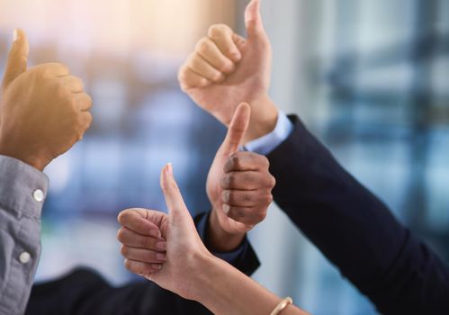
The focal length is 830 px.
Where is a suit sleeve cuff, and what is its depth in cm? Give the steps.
Pixel: (235, 256)
Edge pixels: (194, 220), (255, 269)
Size in the image = √((255 - 194)² + (269 - 220)²) = 78 px
Physical size ≈ 9.5 cm
Depth = focal length × physical size / size in the image = 830 × 9.5 / 78 = 101.1 cm
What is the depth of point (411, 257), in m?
1.349
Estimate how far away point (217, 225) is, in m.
0.962
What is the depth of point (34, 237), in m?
0.856
